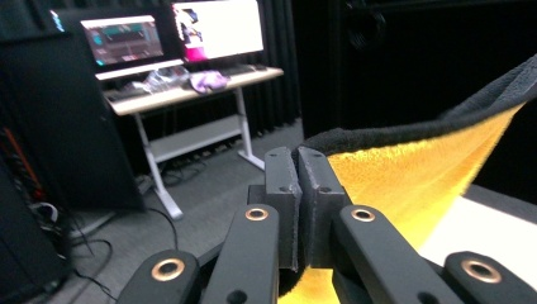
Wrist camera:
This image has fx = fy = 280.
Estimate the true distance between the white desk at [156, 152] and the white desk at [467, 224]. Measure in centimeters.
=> 204.8 cm
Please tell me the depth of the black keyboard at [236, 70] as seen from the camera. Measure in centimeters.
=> 215.3 cm
